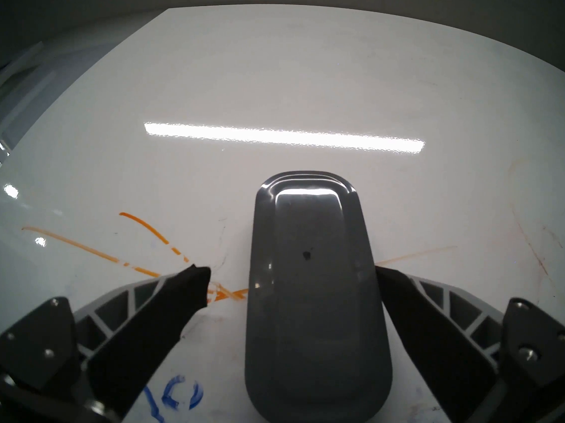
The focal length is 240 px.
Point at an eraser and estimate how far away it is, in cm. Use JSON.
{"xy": [311, 306], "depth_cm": 9.4}
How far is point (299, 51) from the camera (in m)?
0.300
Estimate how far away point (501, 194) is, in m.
0.171
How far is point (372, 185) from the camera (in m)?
0.172
